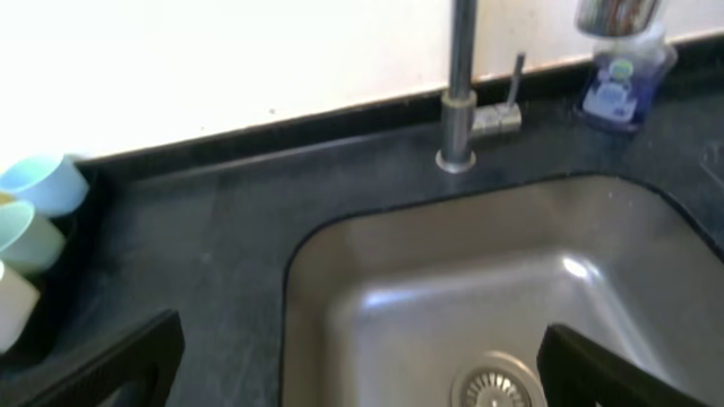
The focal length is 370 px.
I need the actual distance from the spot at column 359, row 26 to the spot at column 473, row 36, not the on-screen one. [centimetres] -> 14.2 centimetres
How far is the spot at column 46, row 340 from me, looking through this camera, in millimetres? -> 380 millimetres
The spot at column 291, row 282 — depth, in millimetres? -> 402 millimetres
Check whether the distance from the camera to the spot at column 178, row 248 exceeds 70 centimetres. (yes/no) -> no
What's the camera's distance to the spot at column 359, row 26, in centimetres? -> 42.6 centimetres
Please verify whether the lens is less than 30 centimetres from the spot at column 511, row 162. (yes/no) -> no
